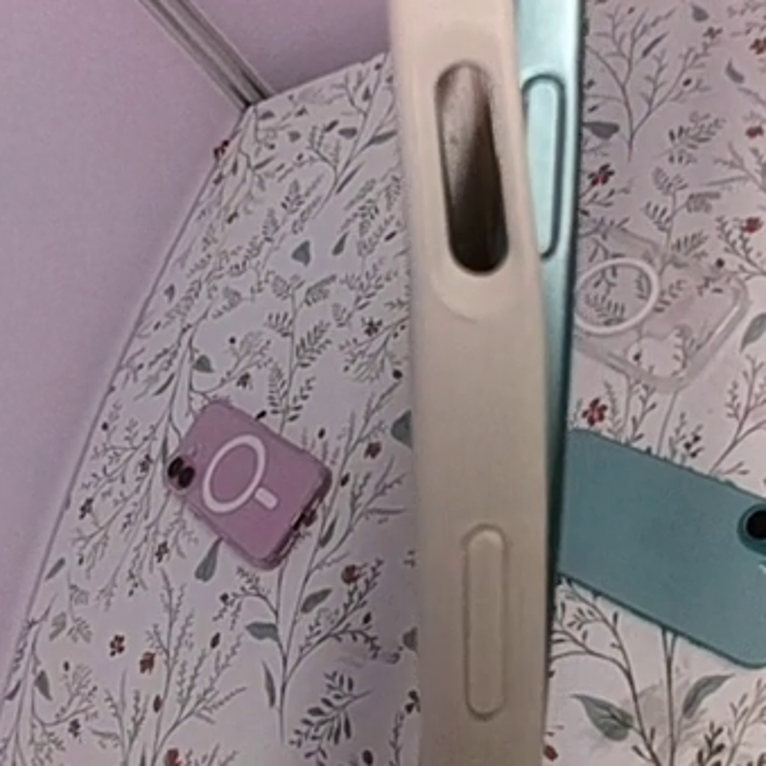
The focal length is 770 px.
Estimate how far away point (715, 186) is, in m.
0.43
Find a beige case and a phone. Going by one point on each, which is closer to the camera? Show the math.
Beige case: pixel (480, 410), depth ≈ 6.7 cm
Phone: pixel (717, 563), depth ≈ 32.4 cm
Compare the depths: 6.7 < 32.4
Closer to the camera: beige case
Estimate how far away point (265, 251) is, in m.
0.62
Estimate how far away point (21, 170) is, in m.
0.58
